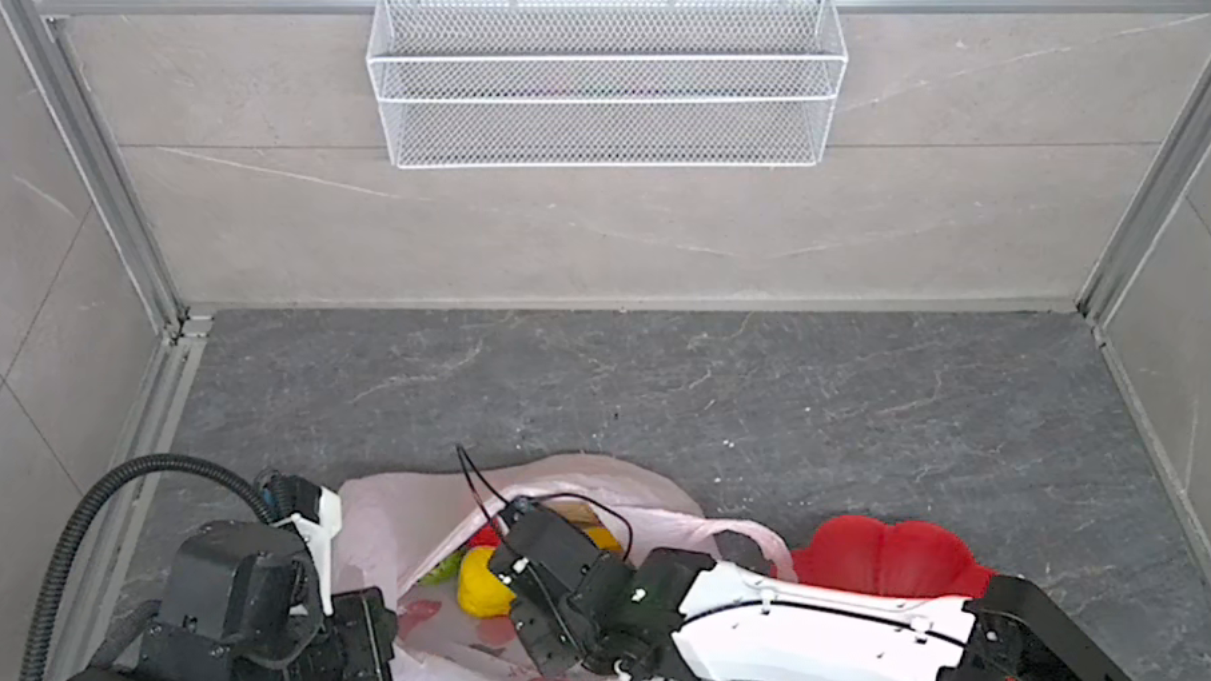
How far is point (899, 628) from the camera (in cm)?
53.1
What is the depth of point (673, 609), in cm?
61.8
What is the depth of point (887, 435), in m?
1.111
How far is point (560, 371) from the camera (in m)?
1.169
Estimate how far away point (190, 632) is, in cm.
49.9
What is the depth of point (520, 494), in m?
0.793
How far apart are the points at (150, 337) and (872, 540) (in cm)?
92.4
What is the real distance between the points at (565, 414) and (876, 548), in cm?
37.4
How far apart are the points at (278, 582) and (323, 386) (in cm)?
66.3
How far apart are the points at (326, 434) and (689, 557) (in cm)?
59.3
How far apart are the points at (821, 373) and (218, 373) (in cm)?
72.7
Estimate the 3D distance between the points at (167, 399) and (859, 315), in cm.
86.3
